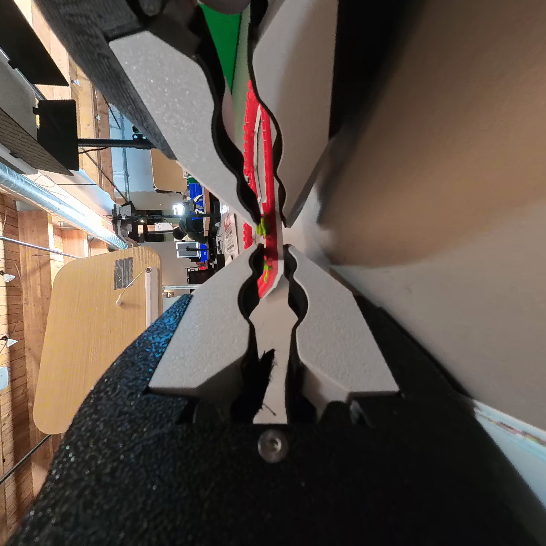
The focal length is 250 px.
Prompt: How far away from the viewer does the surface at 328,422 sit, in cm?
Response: roughly 5.7 cm

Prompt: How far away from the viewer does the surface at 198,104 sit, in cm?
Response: roughly 8.6 cm

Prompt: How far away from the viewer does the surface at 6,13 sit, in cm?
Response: roughly 41.9 cm

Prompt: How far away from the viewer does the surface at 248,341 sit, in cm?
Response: roughly 7.6 cm

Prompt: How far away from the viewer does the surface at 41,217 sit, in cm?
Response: roughly 386.9 cm

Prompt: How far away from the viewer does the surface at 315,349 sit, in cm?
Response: roughly 7.4 cm

